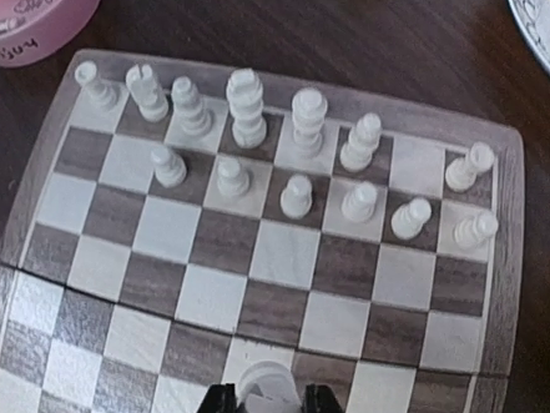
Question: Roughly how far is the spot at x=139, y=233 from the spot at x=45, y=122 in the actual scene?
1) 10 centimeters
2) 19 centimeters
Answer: 1

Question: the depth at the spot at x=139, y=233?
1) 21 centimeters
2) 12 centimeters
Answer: 1

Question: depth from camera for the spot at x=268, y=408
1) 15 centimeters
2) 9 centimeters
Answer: 2

